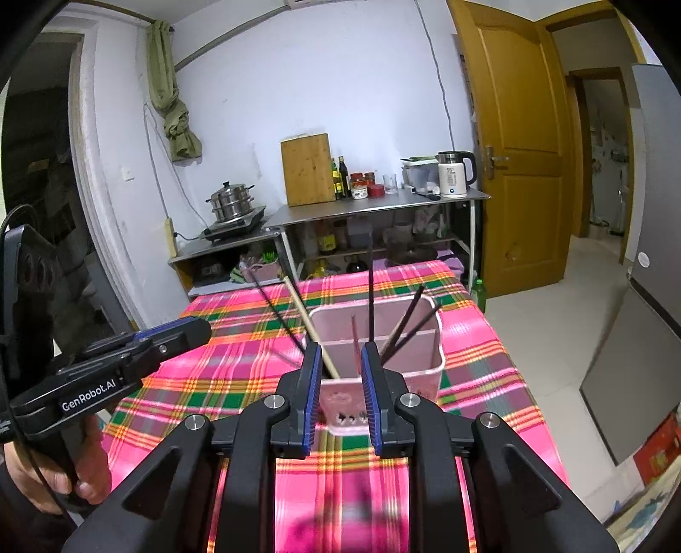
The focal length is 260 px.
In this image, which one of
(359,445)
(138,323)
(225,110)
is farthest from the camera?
(225,110)

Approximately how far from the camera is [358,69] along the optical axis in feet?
4.044

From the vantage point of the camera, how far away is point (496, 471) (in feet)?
0.152

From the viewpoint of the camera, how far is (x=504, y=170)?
115.6 cm

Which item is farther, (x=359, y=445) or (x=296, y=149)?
(x=296, y=149)

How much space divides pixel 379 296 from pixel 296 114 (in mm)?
1432

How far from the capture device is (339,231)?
1.631m

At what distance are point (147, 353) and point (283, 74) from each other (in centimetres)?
182.7

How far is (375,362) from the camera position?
105 mm

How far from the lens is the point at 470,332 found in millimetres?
416

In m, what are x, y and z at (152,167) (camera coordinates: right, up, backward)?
(-1.124, 0.713, -1.166)

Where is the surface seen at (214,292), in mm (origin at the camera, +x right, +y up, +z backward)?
(-739, -41, -1447)

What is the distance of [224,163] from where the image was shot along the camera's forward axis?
1.540 metres

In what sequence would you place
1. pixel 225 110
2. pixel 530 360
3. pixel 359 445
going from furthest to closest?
pixel 225 110 → pixel 530 360 → pixel 359 445

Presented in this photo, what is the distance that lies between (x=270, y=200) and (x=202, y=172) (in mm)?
565

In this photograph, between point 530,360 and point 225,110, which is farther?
point 225,110

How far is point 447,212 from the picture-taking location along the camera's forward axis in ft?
4.982

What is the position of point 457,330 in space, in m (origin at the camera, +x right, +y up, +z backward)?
(0.212, -0.080, -0.428)

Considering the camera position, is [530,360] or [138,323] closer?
[530,360]

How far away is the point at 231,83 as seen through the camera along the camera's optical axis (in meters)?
1.260

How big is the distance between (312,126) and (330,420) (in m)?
1.644

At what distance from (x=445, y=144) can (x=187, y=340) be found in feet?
5.910

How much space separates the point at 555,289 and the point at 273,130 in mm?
2276
